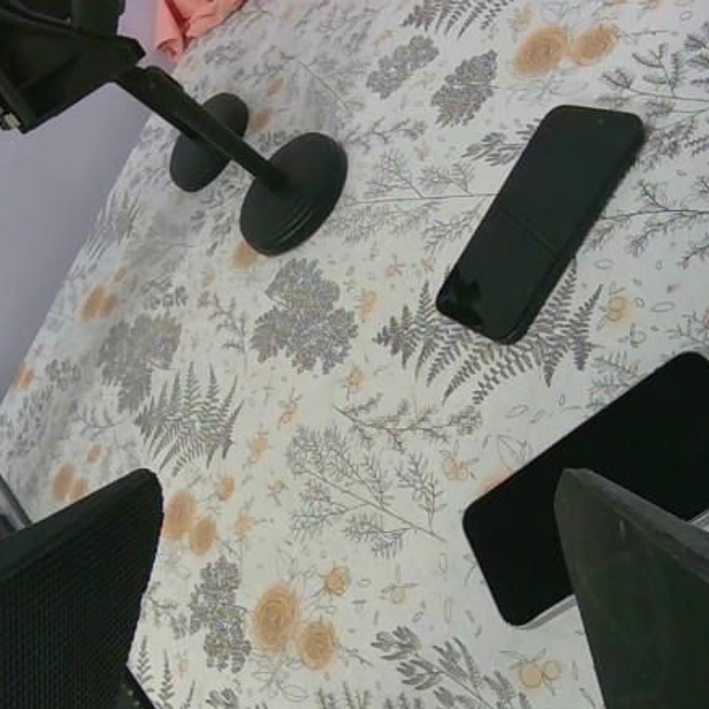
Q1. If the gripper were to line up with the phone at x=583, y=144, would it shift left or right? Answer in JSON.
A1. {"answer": "right"}

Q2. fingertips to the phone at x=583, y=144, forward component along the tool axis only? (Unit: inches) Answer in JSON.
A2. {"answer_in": 11}

